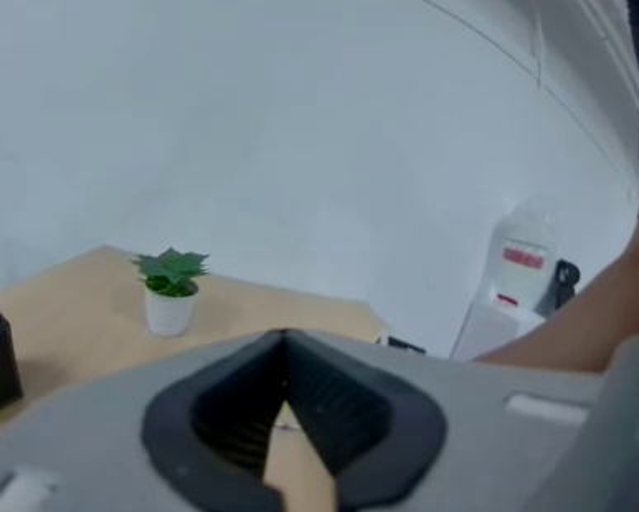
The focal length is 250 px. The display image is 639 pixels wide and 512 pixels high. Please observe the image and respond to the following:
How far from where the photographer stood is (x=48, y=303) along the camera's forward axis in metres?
0.315

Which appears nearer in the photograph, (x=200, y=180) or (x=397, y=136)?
(x=200, y=180)

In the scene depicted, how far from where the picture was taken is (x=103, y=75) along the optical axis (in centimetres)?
51.1

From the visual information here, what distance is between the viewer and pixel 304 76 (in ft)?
2.373

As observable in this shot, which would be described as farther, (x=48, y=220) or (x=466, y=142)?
(x=466, y=142)

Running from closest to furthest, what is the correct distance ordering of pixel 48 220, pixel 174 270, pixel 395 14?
pixel 174 270, pixel 48 220, pixel 395 14

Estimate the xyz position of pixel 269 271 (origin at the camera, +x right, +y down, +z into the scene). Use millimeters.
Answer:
(-171, 57, 865)

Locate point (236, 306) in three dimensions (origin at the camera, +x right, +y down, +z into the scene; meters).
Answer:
(-0.216, 0.140, 0.647)

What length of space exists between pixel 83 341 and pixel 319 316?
23.49 inches

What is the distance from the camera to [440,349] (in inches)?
47.96

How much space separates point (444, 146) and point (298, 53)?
2.285 ft

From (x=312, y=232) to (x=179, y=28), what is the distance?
886mm

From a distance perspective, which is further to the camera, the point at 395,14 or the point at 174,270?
the point at 395,14

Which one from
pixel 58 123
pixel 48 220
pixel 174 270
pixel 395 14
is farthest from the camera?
pixel 395 14

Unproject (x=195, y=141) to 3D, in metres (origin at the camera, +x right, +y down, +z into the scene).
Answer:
(-0.396, -0.367, 0.680)

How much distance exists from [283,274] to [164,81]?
2.617 ft

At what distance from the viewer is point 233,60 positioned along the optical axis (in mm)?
639

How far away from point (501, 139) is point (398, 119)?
0.628 m

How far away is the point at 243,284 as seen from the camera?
2.654 feet

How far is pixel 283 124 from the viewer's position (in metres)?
0.747

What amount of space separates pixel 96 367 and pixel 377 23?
1.321 m

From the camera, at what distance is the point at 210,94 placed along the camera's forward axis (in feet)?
2.138

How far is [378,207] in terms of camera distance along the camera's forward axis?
0.922 m
